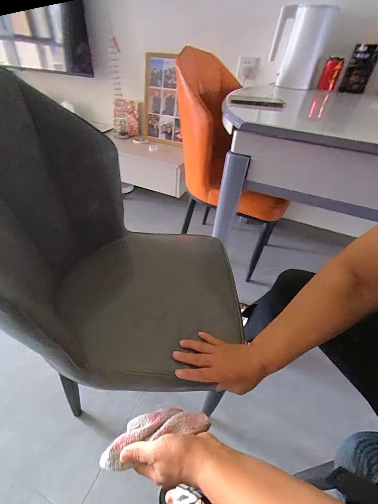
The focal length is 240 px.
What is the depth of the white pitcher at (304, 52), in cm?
96.8
